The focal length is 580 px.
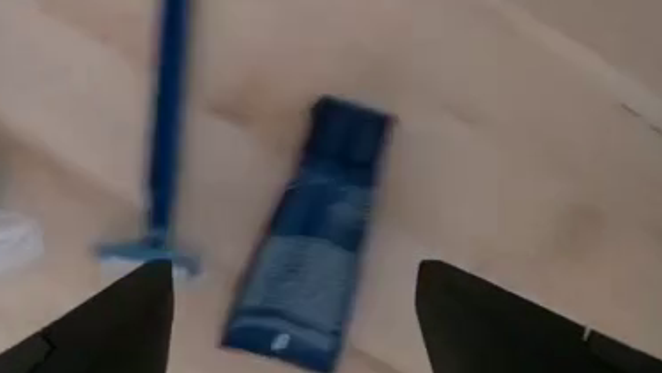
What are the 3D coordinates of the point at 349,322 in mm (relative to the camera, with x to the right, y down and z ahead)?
(6, 52, 221)

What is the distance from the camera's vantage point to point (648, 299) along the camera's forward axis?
9.20 inches

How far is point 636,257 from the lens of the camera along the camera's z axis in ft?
0.761

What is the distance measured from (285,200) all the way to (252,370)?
70 millimetres

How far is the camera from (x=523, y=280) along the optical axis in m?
0.228

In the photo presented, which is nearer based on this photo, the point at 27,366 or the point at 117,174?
the point at 27,366

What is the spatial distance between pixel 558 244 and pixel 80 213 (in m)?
0.182

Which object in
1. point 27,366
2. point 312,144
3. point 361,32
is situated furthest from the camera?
point 361,32

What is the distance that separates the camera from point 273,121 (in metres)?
0.214

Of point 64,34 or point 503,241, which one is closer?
point 64,34

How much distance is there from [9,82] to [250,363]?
0.143m

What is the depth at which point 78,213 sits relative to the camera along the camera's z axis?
209mm

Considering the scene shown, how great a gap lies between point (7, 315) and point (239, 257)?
0.312ft

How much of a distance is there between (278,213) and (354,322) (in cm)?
5.4

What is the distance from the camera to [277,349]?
0.215 m

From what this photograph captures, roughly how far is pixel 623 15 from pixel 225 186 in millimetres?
158

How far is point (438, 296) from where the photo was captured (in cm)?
10.1

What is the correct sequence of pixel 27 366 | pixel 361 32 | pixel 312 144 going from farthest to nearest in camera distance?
pixel 361 32 → pixel 312 144 → pixel 27 366

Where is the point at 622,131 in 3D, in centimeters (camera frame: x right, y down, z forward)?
(10.6, -2.0, 22.8)

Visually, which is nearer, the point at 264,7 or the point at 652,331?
the point at 264,7

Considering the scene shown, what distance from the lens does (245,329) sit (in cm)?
21.1

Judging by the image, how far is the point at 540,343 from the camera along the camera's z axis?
76 mm

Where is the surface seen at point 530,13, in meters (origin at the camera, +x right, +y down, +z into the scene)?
(0.071, -0.063, 0.222)
